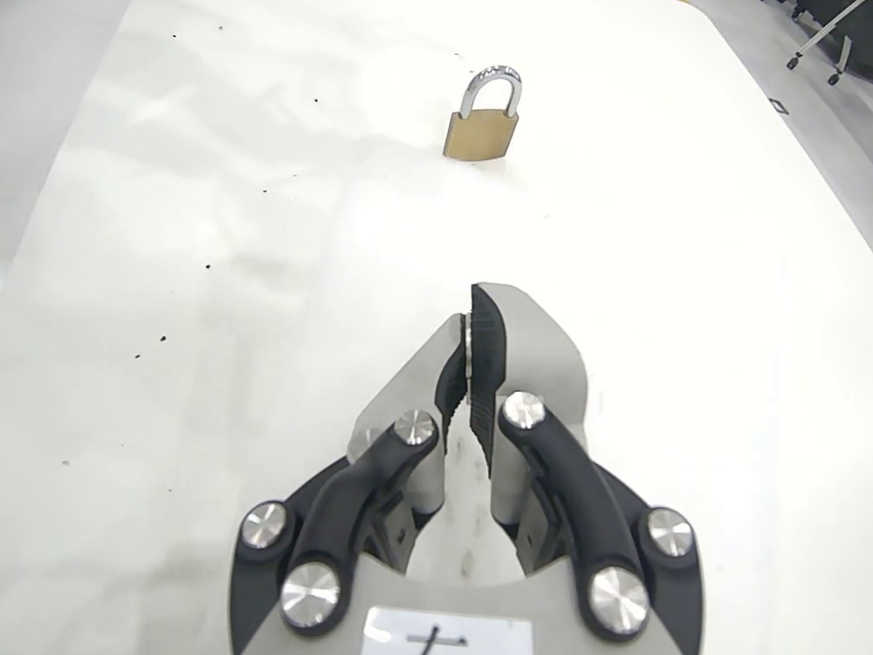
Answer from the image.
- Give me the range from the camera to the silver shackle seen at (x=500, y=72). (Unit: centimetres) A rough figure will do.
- 23 centimetres.
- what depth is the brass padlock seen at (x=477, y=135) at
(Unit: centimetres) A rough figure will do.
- 26 centimetres.
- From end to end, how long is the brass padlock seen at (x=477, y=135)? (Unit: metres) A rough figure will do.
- 0.06 metres.
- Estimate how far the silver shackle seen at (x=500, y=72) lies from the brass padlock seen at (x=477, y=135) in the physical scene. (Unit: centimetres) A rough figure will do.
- 4 centimetres.
